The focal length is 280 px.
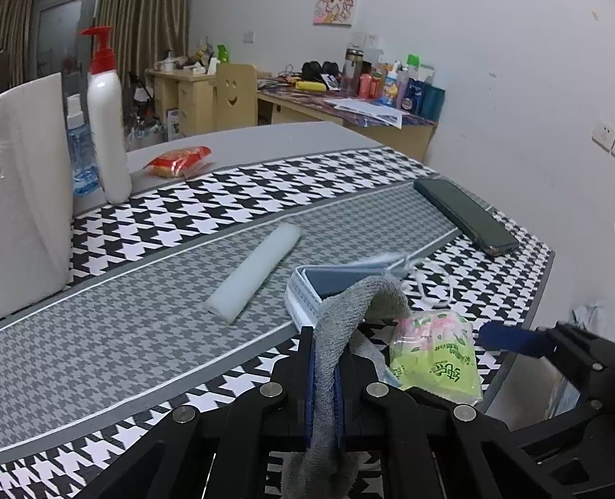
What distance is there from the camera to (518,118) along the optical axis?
737 millimetres

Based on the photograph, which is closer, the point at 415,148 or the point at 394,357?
the point at 394,357

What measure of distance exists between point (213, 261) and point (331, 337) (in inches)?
5.81

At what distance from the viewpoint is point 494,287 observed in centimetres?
23.5

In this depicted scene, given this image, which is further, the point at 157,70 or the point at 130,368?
the point at 157,70

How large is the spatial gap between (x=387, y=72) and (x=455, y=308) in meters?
1.140

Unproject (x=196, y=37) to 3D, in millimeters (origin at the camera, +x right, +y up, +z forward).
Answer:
(-1303, 2431, 2381)

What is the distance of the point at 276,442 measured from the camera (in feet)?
0.213

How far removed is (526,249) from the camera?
30.5 centimetres

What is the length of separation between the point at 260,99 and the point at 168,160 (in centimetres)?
81.2

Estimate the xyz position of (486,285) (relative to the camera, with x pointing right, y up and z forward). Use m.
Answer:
(0.175, -0.034, 0.236)

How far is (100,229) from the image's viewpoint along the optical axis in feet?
0.746

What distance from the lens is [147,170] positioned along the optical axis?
1.077 ft

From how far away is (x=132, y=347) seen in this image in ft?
0.483

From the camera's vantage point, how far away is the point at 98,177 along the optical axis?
0.927ft

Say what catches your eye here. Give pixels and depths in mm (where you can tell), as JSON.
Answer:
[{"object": "black phone", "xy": [465, 215], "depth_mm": 314}, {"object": "grey sock", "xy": [343, 323], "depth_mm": 100}, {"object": "houndstooth tablecloth", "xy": [90, 355], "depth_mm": 134}, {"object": "white foam block", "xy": [8, 199]}, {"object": "green tissue pack", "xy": [435, 355], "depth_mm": 136}, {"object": "red snack packet", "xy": [178, 160], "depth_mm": 309}]

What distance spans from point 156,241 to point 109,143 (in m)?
0.121

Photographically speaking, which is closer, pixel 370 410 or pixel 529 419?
pixel 370 410
